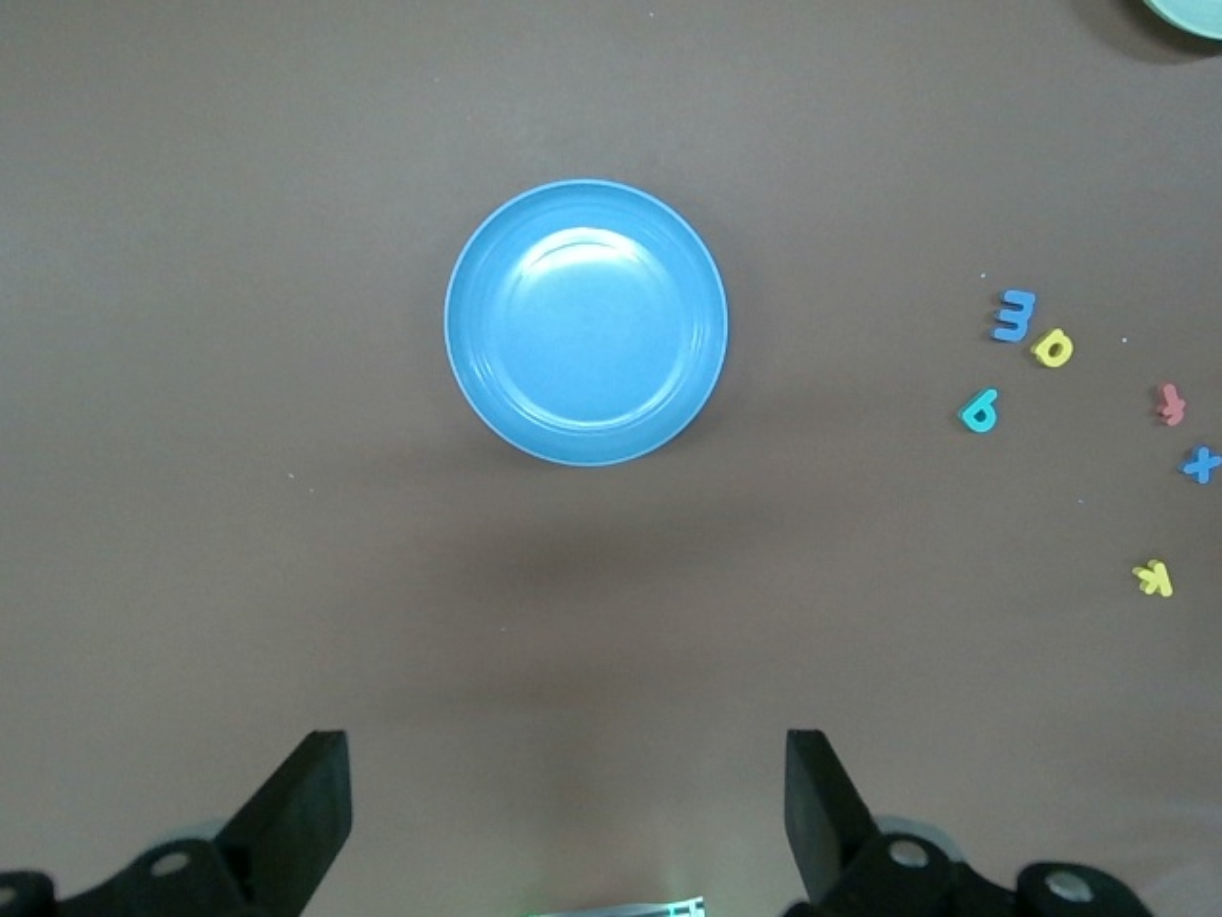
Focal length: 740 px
estimated width of the blue plate = 20 centimetres
the blue plate z-depth = 53 centimetres
